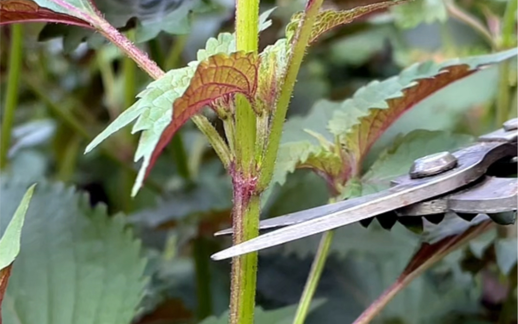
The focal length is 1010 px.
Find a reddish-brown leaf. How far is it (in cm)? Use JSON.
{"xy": [211, 90], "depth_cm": 19.3}
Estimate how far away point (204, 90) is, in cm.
19.1
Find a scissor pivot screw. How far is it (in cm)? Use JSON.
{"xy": [432, 165], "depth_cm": 21.9}
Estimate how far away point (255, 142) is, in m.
0.209
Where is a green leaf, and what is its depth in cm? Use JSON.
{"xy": [163, 102], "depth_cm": 18.8}
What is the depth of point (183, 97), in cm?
18.5
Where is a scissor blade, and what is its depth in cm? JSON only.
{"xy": [383, 200], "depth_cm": 21.0}
